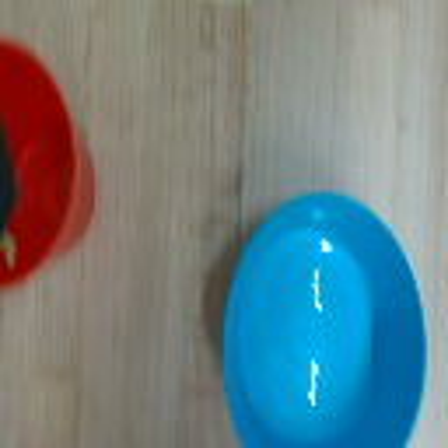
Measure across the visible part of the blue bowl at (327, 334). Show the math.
True span ≈ 12.1 cm
Edge pixels: (225, 320), (421, 320)
Apparent span = 421 − 225 = 196 px
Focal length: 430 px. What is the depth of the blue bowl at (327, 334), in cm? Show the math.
Distance = focal length × true span ÷ apparent span = 430 × 12.1 ÷ 196 = 26.5 cm
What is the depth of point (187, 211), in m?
0.299
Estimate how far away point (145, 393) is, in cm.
29.2
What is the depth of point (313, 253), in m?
0.295
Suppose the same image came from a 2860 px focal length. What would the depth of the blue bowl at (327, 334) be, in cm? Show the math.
Distance = focal length × true span ÷ apparent span = 2860 × 12.1 ÷ 196 = 176.6 cm
